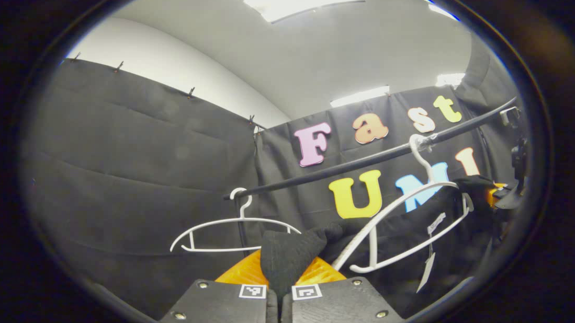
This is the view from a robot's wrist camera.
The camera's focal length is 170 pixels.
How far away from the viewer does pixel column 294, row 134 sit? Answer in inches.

51.6 in

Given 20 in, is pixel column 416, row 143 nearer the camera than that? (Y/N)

Y

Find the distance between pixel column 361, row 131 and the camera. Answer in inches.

43.0 in

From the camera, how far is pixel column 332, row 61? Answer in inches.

76.9 in

